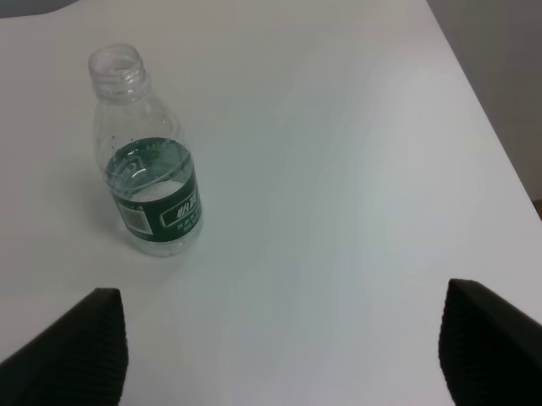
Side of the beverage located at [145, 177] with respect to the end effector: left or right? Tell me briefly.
Left, that's it.
